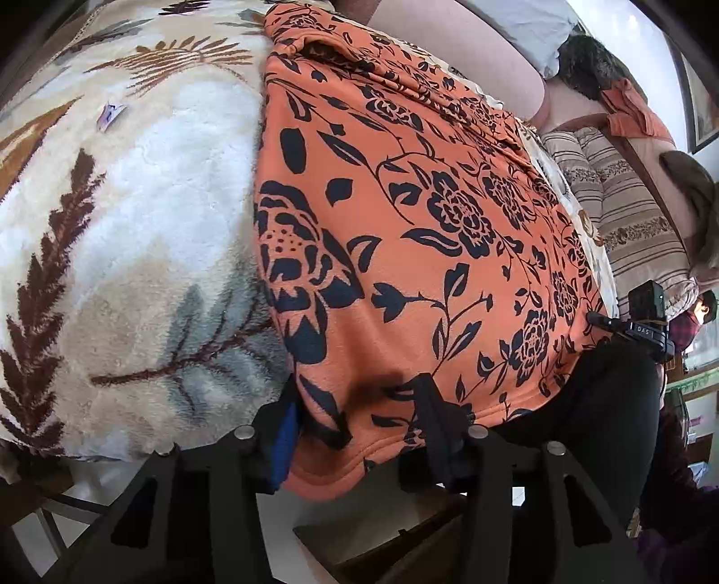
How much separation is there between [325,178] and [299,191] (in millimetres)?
23

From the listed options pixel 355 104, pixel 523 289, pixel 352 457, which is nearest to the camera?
pixel 352 457

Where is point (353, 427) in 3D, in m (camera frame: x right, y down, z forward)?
(-0.002, 0.057, 0.124)

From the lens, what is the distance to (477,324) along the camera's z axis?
16.9cm

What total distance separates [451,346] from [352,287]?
3.13 inches

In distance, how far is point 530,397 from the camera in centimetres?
21.8

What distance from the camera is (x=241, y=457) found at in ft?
0.210

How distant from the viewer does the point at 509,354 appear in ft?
0.633

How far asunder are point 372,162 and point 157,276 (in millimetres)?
130

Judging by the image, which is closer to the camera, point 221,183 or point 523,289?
point 221,183

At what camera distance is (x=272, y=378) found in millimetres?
113

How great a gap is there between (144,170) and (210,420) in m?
0.116

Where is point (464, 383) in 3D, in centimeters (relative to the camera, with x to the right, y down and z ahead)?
(7.0, 4.9, 16.7)

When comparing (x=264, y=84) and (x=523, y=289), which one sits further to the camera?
(x=523, y=289)

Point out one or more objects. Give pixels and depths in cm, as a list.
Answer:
- orange floral garment [405,252]: 14.4 cm
- leaf-patterned fleece blanket [126,234]: 8.2 cm

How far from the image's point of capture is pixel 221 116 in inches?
3.88

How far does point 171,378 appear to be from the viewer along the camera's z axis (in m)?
0.090

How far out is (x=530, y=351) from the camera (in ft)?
0.691
